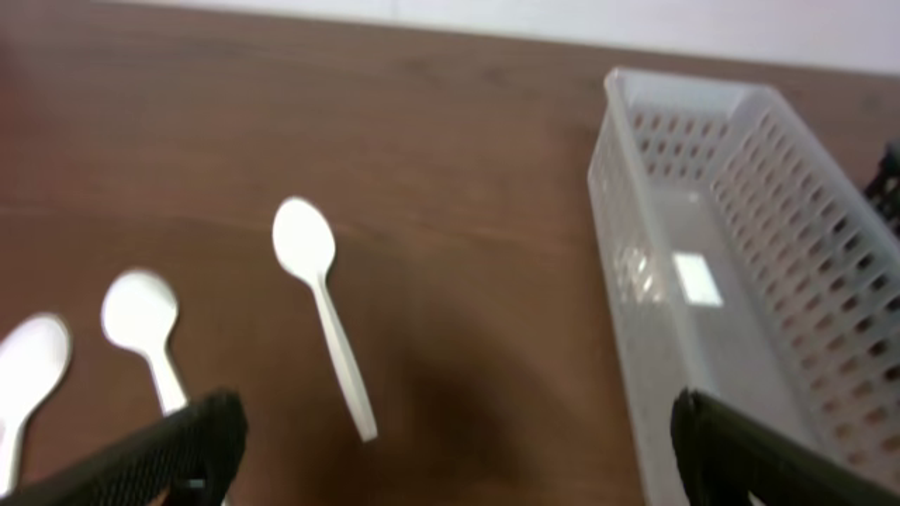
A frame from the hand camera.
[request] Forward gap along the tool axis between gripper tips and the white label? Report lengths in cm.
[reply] 21.3 cm.
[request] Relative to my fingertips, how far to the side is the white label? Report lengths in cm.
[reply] 17.2 cm right.
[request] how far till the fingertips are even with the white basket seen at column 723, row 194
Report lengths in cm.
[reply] 26.6 cm.
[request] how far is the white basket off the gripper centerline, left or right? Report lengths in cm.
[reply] 21.0 cm right.
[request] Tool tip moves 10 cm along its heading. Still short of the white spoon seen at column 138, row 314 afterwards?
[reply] Yes.
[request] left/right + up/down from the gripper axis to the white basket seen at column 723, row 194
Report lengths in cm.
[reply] 21.0 cm right, 4.2 cm down.
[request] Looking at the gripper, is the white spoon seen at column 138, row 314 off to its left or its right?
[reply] Left.
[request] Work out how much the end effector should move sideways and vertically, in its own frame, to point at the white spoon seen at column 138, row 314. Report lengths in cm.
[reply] 18.4 cm left, 7.7 cm down.
